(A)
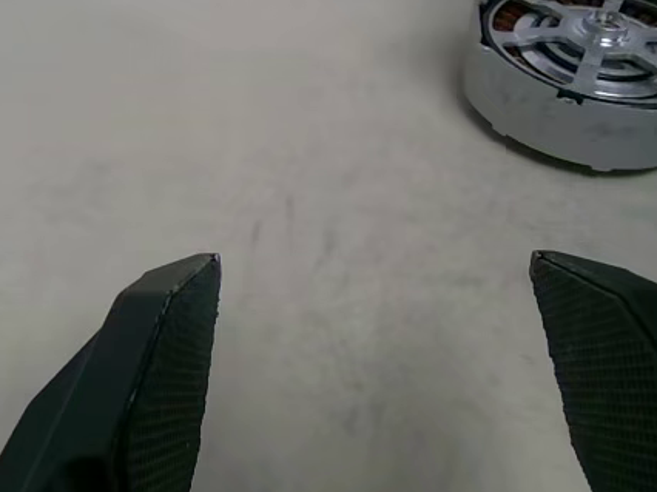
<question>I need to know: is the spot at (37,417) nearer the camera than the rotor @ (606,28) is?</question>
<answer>Yep.</answer>
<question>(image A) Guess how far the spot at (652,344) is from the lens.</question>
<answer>7.0 cm.</answer>
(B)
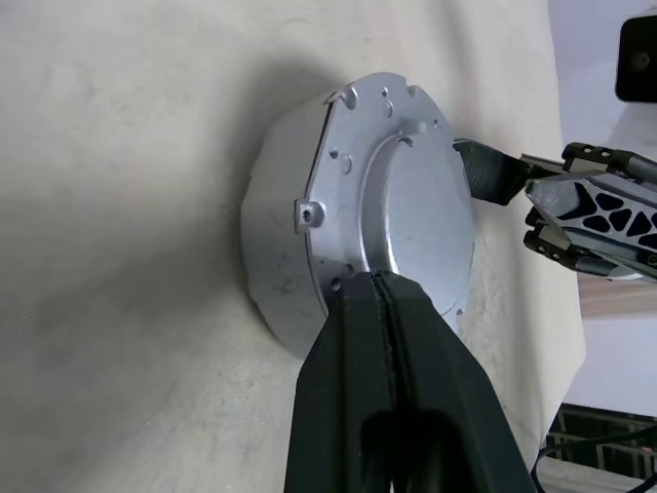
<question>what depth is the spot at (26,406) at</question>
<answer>7.8 cm.</answer>
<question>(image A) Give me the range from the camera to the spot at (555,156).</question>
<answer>21.1 cm.</answer>
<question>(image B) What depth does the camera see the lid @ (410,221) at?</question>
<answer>12.0 cm.</answer>
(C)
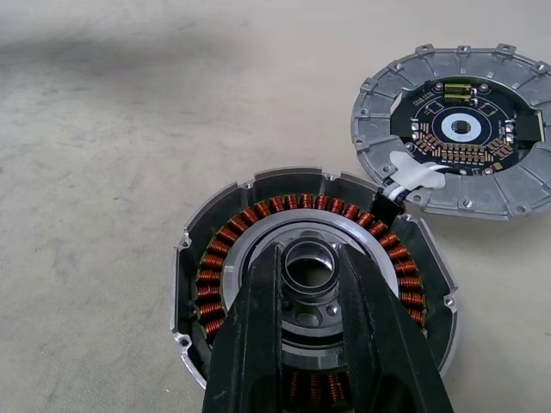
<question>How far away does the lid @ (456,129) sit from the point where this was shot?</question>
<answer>14.0 cm.</answer>
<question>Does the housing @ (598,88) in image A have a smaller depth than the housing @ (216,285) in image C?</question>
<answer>Nope.</answer>
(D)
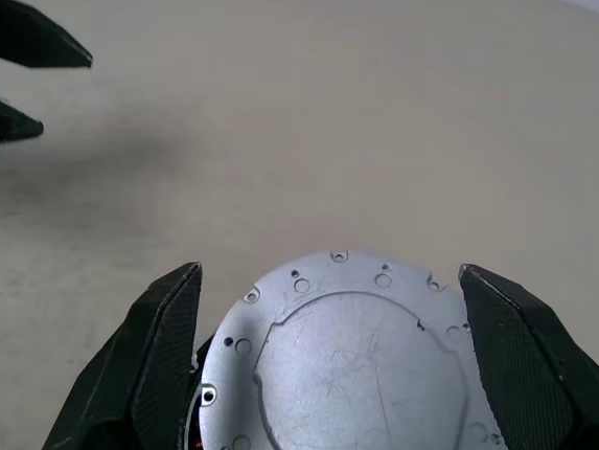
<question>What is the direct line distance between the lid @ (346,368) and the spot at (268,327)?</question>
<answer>2.2 cm.</answer>
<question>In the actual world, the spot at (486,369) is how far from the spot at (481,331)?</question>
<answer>0.8 cm.</answer>
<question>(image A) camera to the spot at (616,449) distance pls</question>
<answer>7.8 cm.</answer>
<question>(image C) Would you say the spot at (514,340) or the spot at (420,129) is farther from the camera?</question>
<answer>The spot at (420,129).</answer>
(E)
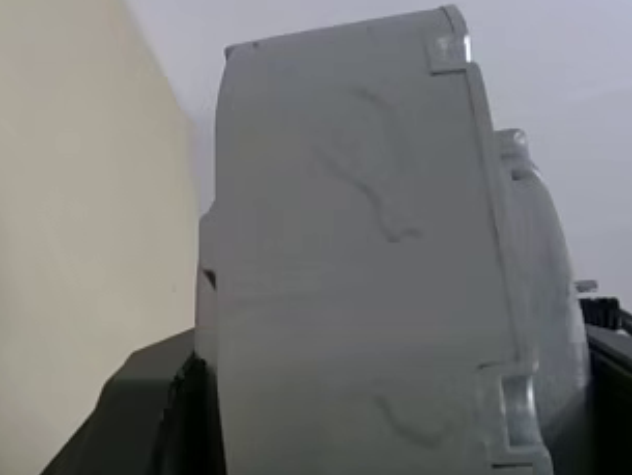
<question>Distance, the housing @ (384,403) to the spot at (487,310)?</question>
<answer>1.3 cm.</answer>
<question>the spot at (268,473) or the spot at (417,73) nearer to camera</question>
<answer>The spot at (268,473).</answer>
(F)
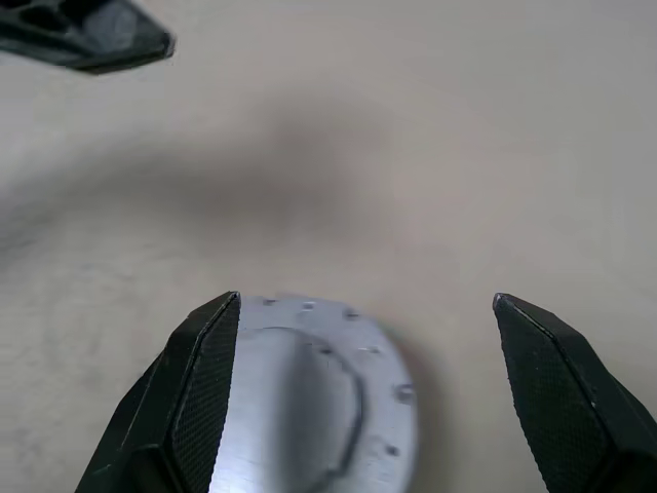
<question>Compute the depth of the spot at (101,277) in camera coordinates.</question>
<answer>20.2 cm.</answer>
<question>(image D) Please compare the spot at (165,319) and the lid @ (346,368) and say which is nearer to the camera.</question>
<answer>The spot at (165,319).</answer>
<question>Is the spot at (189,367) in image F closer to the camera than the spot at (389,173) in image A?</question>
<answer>Yep.</answer>
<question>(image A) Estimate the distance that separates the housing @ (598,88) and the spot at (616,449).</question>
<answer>15.6 cm.</answer>
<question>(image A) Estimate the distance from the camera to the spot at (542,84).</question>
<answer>19.8 cm.</answer>
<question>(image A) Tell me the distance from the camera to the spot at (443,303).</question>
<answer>17.2 cm.</answer>
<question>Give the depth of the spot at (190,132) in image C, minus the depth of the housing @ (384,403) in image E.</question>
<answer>10.7 cm.</answer>
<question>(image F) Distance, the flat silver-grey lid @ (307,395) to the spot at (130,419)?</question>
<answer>6.5 cm.</answer>
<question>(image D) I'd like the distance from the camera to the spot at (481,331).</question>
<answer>9.0 cm.</answer>
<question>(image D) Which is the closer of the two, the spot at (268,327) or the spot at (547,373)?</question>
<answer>The spot at (547,373).</answer>
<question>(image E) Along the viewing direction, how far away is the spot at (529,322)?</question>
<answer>7.6 cm.</answer>
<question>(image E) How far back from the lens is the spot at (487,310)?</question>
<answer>7.7 cm.</answer>
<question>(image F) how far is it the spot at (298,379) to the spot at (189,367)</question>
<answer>5.9 cm.</answer>
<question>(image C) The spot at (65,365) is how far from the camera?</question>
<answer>11.3 cm.</answer>
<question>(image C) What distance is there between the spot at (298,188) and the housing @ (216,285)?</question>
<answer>4.8 cm.</answer>
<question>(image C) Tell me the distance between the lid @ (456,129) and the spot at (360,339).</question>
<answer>11.0 cm.</answer>
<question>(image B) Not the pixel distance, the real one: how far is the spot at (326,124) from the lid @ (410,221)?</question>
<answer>3.8 cm.</answer>
